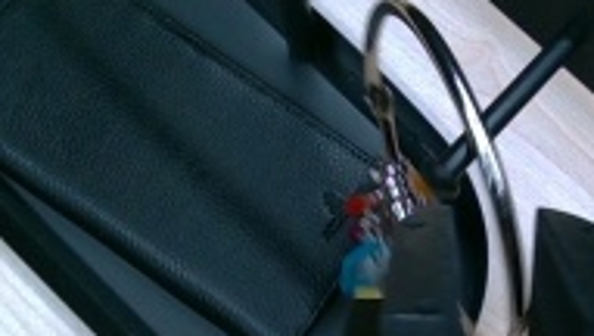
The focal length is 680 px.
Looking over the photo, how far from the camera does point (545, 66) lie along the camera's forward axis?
0.440 feet

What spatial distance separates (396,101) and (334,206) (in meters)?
0.060

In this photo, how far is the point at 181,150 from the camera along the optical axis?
0.321 metres

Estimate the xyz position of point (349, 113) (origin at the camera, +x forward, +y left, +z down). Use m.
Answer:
(0.318, -0.025, -0.025)

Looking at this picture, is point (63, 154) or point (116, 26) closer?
point (63, 154)

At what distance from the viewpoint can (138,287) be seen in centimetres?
30.8

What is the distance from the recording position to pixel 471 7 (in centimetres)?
32.9

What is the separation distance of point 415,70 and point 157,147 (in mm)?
123

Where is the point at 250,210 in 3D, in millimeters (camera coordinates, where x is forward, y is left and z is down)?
(310, 19, 19)

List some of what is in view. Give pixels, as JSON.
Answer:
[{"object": "metal ring", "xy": [446, 163]}]

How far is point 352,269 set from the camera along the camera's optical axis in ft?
0.941

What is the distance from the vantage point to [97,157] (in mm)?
317

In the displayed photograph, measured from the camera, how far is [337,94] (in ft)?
1.052

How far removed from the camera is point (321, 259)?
300 millimetres

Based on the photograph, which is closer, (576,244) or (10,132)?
(576,244)

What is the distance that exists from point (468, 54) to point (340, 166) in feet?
0.273

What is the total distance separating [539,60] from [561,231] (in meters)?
0.052

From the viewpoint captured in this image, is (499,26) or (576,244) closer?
(576,244)
